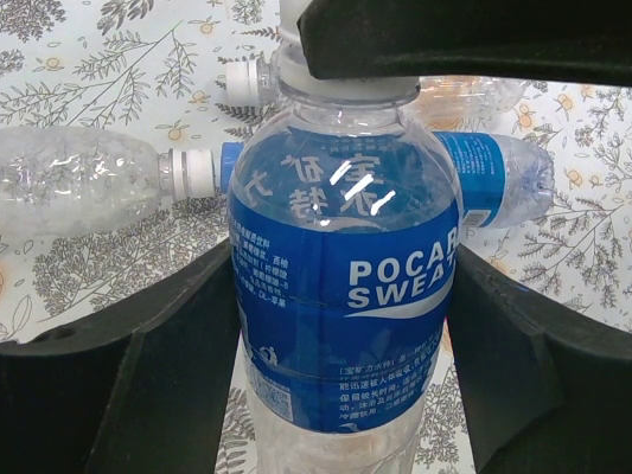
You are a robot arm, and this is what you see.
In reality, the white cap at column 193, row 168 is 2cm wide.
